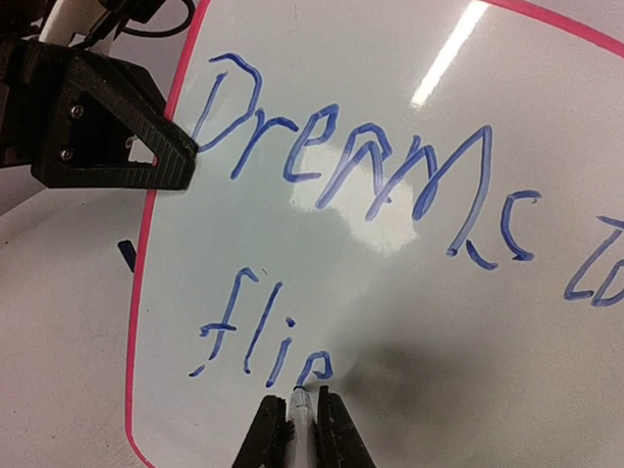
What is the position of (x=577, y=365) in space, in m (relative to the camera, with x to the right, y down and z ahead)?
(0.095, 0.047, 0.095)

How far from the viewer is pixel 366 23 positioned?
0.109 metres

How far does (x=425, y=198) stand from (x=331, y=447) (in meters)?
0.079

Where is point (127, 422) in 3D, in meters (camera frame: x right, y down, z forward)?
(-0.118, 0.123, 0.184)

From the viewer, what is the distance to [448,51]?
0.101 meters

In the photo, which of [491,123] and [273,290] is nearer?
[491,123]

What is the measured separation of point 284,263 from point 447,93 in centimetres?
8.3

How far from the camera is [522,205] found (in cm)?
9.9

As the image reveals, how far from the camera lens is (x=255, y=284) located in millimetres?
136

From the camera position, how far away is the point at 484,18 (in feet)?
0.310

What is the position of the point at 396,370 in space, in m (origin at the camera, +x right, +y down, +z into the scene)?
(0.031, 0.050, 0.120)

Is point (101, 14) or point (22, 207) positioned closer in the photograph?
point (101, 14)

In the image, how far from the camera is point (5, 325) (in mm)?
270

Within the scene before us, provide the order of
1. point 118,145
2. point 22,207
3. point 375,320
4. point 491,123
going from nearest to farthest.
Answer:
point 491,123 → point 375,320 → point 118,145 → point 22,207

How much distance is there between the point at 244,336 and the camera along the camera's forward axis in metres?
0.141

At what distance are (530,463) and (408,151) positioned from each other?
13.4cm

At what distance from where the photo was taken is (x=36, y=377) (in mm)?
239

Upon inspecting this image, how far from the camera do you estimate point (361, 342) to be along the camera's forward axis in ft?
0.404

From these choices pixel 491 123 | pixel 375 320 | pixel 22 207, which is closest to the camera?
pixel 491 123

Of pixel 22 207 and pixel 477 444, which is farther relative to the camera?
pixel 22 207

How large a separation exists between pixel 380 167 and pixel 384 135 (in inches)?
0.44

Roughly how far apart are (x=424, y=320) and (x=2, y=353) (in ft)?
1.287

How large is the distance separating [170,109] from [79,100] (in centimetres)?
4.3
